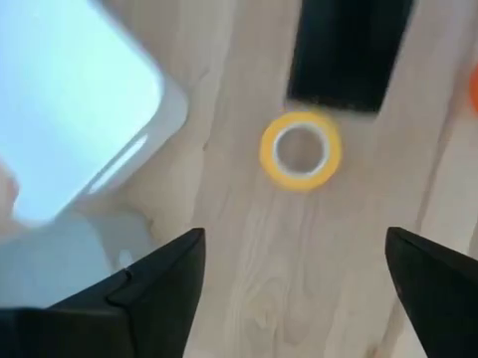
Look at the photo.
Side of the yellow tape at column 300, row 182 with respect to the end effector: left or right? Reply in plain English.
Measured against the claw, the yellow tape at column 300, row 182 lies right.
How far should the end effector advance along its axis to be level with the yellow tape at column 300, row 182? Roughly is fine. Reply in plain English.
The approach depth from the fingertips to the yellow tape at column 300, row 182 is about 14 cm.
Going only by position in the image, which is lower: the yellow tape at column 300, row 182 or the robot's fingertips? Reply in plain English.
The robot's fingertips are lower in the image.
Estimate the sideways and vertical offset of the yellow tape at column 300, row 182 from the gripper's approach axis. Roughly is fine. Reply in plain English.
To center the yellow tape at column 300, row 182 on the tool axis, the gripper moves 2 cm to the right and 3 cm down.
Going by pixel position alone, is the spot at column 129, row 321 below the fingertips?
Yes.
